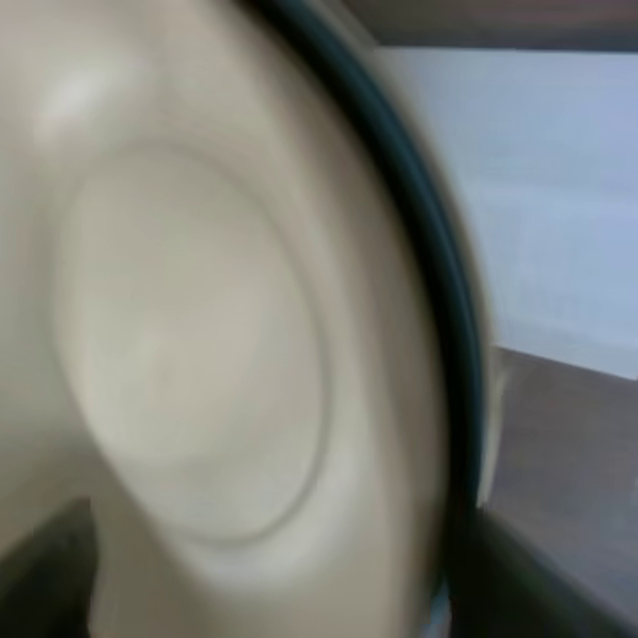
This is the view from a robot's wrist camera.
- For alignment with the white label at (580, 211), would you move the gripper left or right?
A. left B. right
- B. right
